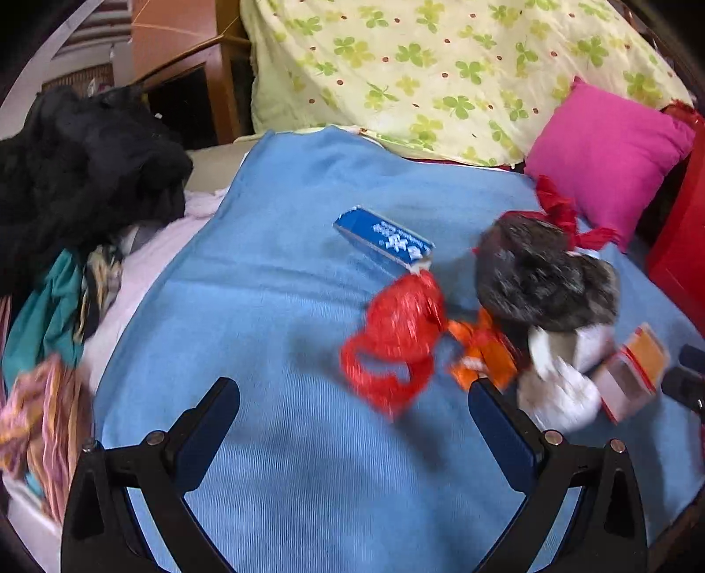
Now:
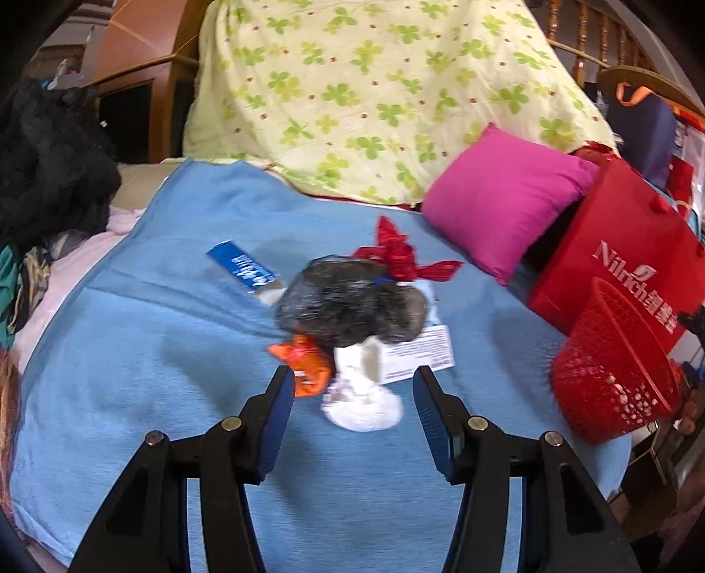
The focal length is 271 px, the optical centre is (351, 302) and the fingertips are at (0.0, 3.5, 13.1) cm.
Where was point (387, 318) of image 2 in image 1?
[594, 296]
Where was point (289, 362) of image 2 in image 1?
[471, 352]
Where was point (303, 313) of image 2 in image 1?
[498, 292]
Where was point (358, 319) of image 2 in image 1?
[562, 299]
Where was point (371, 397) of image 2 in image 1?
[581, 391]
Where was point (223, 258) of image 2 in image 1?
[358, 227]
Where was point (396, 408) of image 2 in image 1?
[596, 403]
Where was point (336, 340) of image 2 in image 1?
[533, 324]
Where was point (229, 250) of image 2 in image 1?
[363, 217]
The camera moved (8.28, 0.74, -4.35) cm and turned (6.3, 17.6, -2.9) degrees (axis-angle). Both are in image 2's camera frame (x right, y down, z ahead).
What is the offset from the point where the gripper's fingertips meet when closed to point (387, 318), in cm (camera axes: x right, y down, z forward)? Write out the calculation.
Same point in image 1: (594, 296)
Lens distortion: too large to triangulate
Depth by eye: about 21.2 cm
Right of the camera = (x - centre x) * depth / focal length = (387 - 351) * 21.2 / 271 = 2.8 cm
Down from the camera = (y - centre y) * depth / focal length = (318 - 302) * 21.2 / 271 = 1.3 cm
From the fingertips = (right, down, depth) - fingertips = (2.8, 1.3, 21.2) - (0.0, 3.5, 13.1) = (2.8, -2.2, 8.1) cm
Between the fingers? no
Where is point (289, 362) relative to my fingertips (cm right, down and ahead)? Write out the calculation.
Same point in image 1: (471, 352)
Lens distortion: too large to triangulate
Depth by eye: about 23.6 cm
Right of the camera: about -5.6 cm
Down from the camera: about 5.4 cm
From the fingertips = (right, down, depth) - fingertips = (-5.6, 5.4, 23.6) - (0.0, 3.5, 13.1) = (-5.6, 1.9, 10.5) cm
Between the fingers? no
